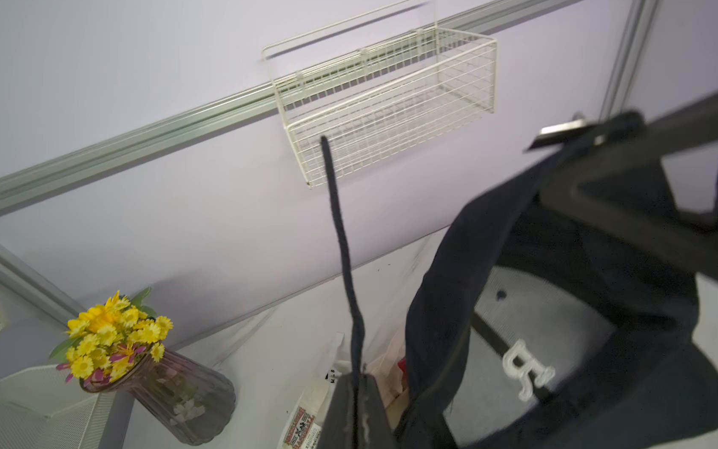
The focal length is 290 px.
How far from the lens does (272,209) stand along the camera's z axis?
54.8 centimetres

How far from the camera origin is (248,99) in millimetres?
422

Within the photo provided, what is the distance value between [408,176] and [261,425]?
0.504 metres

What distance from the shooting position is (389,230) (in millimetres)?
670

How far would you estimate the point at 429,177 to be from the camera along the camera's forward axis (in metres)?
0.622

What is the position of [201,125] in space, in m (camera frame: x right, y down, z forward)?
(-0.233, -0.137, 0.427)

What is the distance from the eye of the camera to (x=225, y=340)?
60.4 centimetres

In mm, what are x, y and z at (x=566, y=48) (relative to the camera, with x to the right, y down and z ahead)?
(399, -316, 556)

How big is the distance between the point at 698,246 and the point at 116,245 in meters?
0.668

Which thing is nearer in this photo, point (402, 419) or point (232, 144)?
point (402, 419)

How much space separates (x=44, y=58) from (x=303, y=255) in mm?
457

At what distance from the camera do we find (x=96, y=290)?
0.526m

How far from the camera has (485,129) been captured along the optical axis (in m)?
0.600

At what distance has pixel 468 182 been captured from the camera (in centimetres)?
66.4

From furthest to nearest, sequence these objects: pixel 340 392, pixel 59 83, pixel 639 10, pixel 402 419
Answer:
pixel 639 10
pixel 59 83
pixel 402 419
pixel 340 392

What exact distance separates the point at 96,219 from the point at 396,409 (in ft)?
1.747

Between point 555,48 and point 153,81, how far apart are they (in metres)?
0.682

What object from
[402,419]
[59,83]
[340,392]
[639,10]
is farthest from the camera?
[639,10]

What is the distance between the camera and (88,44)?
13.76 inches

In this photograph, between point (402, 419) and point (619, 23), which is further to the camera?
point (619, 23)

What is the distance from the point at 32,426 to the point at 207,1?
1.881 ft

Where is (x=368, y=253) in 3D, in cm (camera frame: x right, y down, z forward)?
(2.2, 6.6, 68.8)

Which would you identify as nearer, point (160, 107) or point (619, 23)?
point (160, 107)
